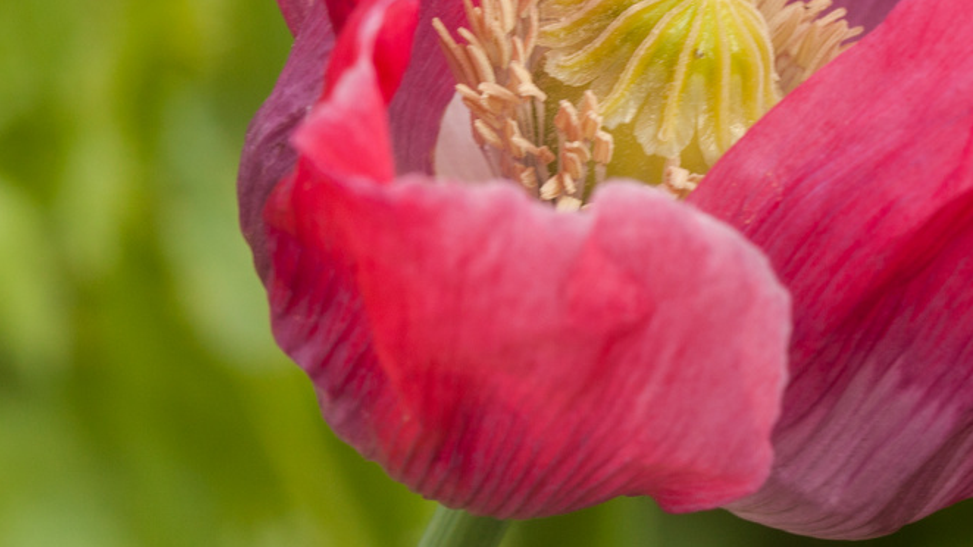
(1) Of the flower center and the poppy petal near (472, 268), which is a longer way from the camera?
1) the poppy petal
2) the flower center
Solution: 2
(2) So how far away from us is the yellow-green ovary in this picture?
1) 13.4 cm
2) 99.2 cm
3) 50.9 cm
4) 26.1 cm
Solution: 4
(3) What is the direct line distance between the poppy petal near (472, 268) and the yellow-green ovary near (663, 61)?
1) 8.9 cm
2) 5.7 cm
Solution: 2
(4) What is the depth value of pixel (925, 355)?
1) 22.6 cm
2) 3.5 cm
3) 6.6 cm
4) 12.2 cm
Solution: 1
